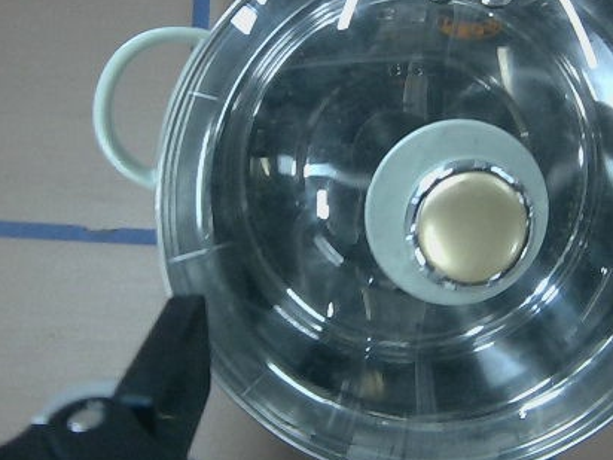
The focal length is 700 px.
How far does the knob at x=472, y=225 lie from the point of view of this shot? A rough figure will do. Approx. 24 cm.
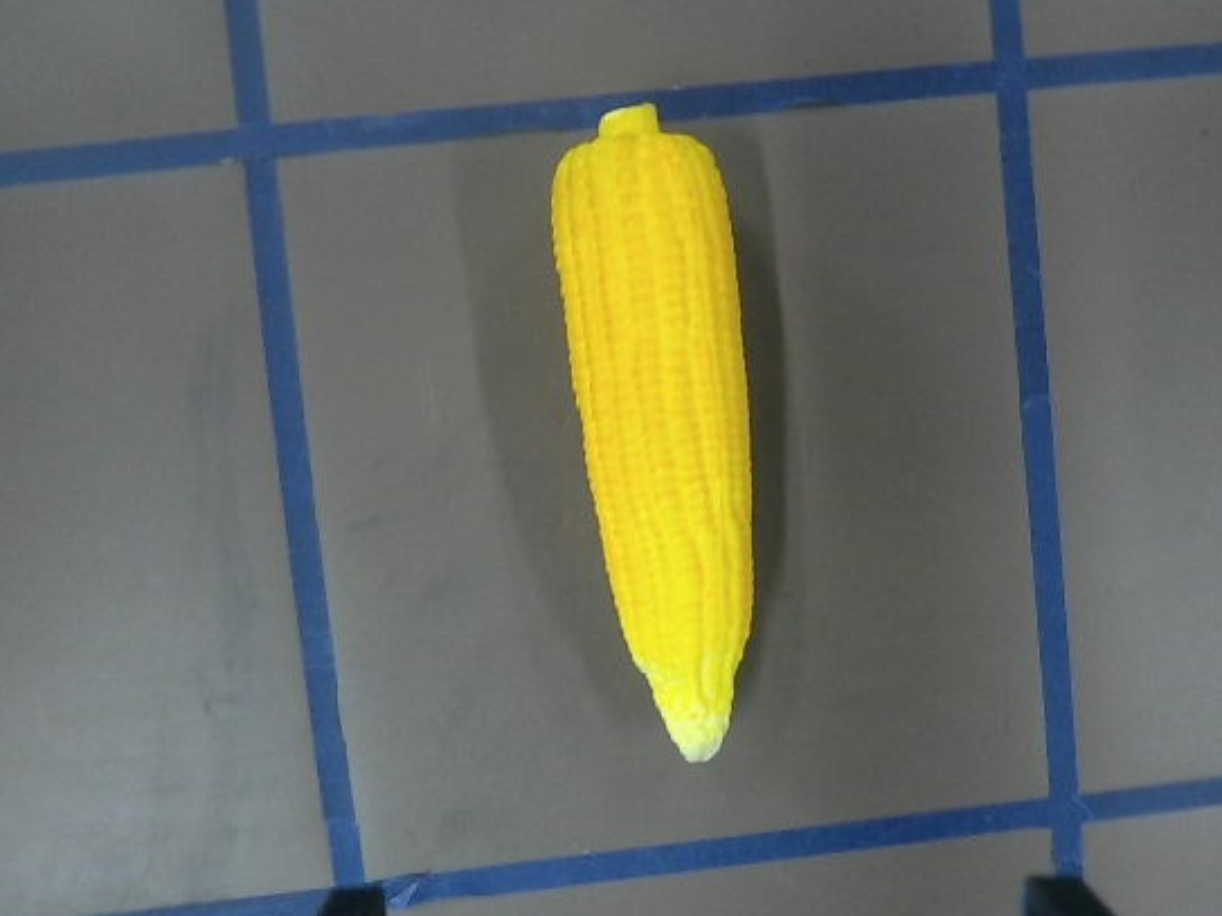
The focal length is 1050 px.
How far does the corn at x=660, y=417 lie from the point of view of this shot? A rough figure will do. Approx. 29 cm.
